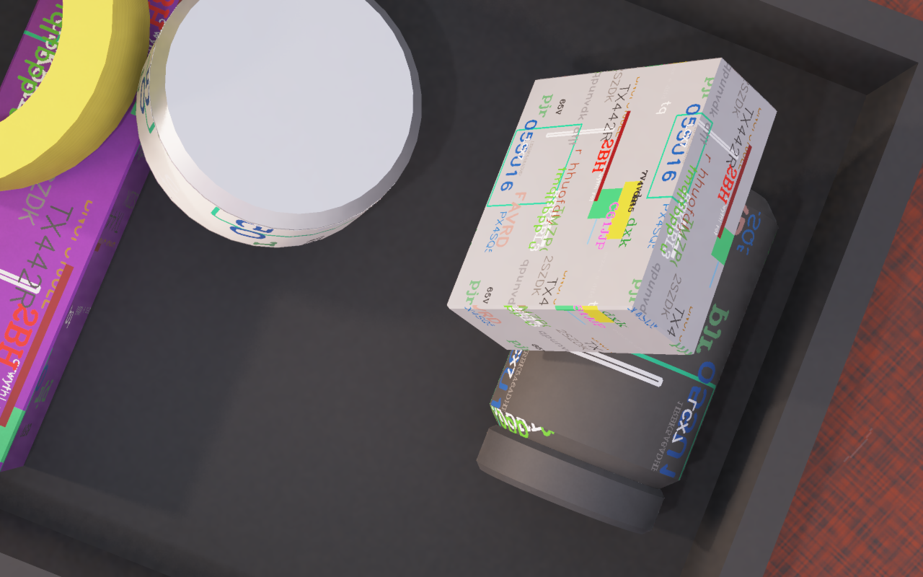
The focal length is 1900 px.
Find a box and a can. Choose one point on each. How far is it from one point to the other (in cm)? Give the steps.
Box: at (615, 210), depth ≈ 52.8 cm
Can: at (277, 115), depth ≈ 57.2 cm
Gap across the image ≈ 10.3 cm
Depth gap = 57.2 - 52.8 = 4.4 cm
Total distance = sqrt(gap across the image^2 + depth gap^2) = sqrt(10.3^2 + 4.4^2) = 11.2 cm
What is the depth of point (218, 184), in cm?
56.2
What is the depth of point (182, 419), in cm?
63.5
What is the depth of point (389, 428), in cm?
63.5
